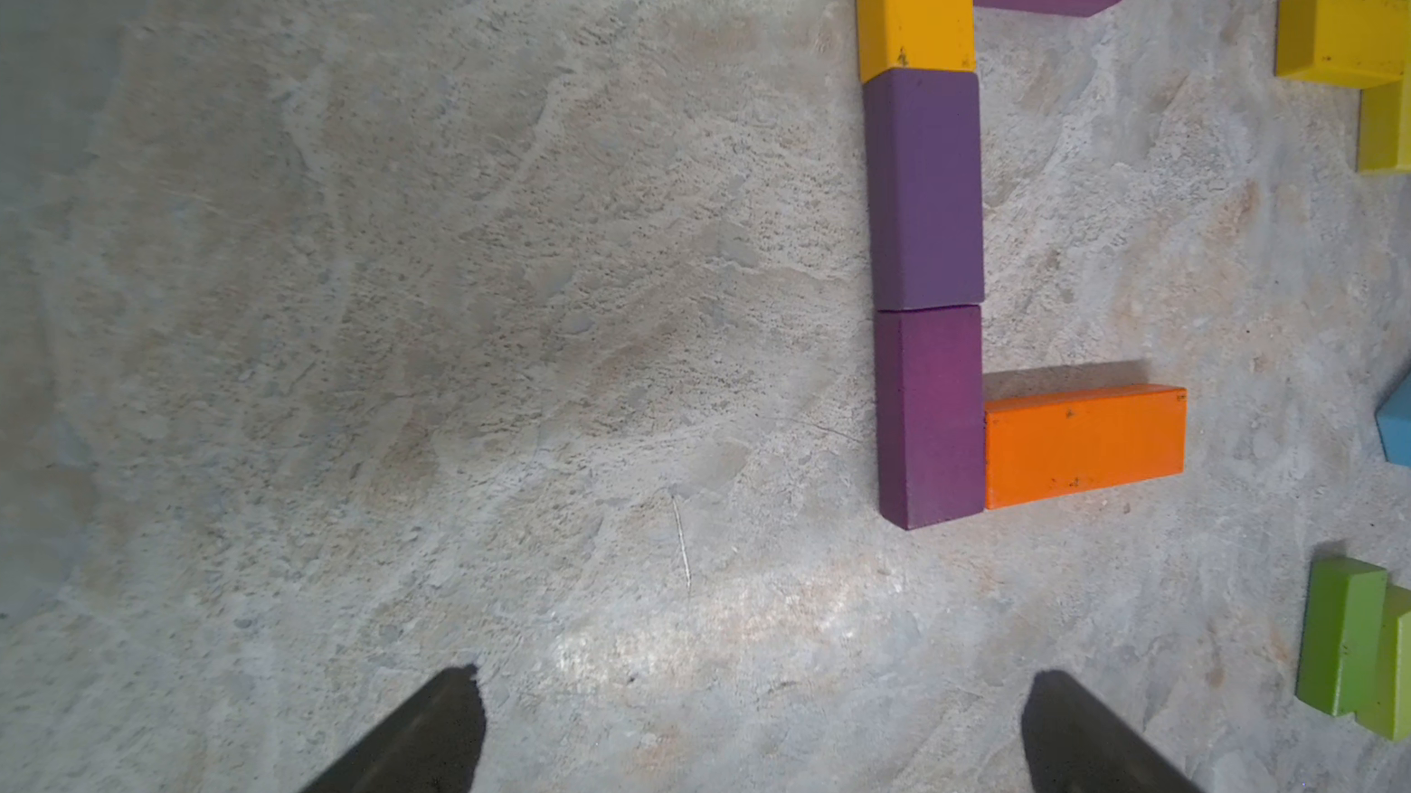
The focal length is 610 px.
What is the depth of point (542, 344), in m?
0.143
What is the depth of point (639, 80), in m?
0.147
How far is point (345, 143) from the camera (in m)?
0.126
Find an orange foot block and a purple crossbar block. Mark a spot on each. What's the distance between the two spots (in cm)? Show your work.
Orange foot block: pixel (1074, 442), depth ≈ 19.0 cm
Purple crossbar block: pixel (923, 107), depth ≈ 16.0 cm
Gap in the image plane ≈ 10.3 cm
Depth gap = 19.0 − 16.0 = 3.0 cm
Straight-line distance = √(gap in the image plane² + depth gap²) = √(10.3² + 3.0²) = 10.7 cm
